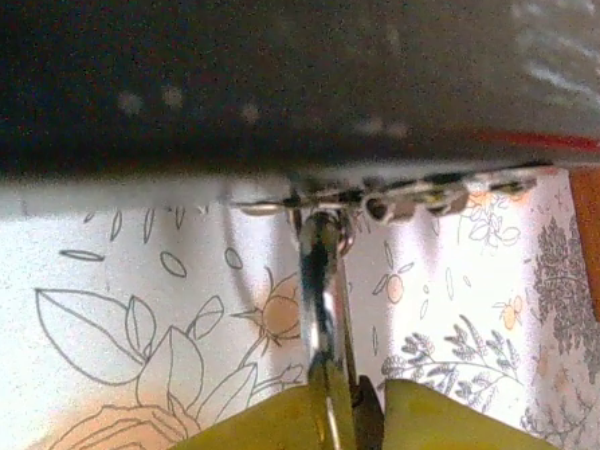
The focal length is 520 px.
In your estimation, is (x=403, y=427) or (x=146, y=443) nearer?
(x=403, y=427)

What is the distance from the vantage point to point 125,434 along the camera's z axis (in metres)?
0.105

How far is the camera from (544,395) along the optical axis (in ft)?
0.832

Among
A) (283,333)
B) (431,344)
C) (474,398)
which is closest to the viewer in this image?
(283,333)

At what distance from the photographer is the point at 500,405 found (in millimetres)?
219

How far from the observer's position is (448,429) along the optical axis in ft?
0.234

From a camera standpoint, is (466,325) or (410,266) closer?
(410,266)

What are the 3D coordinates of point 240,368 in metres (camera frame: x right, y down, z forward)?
(-0.014, 0.034, 0.125)

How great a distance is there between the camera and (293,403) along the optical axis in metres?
0.083

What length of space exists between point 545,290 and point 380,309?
0.464 feet

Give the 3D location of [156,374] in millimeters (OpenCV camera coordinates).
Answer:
(-29, 30, 110)

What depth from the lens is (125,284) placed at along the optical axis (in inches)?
4.20

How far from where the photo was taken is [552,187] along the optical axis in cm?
27.3

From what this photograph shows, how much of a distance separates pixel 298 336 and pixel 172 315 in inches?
1.50

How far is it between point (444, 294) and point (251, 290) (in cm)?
9.1

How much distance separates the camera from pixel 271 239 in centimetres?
13.3

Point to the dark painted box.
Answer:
[318, 28]

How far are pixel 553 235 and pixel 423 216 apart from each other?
0.428ft
